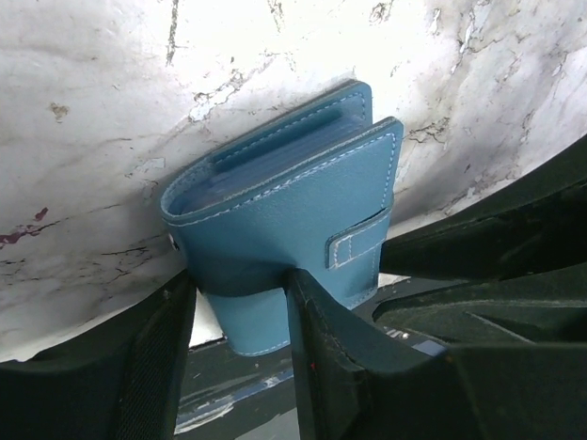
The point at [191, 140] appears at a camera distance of 11.1 cm.
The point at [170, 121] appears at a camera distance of 10.3 cm.
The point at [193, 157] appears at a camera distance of 11.5 cm.
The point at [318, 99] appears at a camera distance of 13.0 cm.
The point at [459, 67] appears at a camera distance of 17.0 cm.
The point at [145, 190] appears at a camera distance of 11.2 cm.
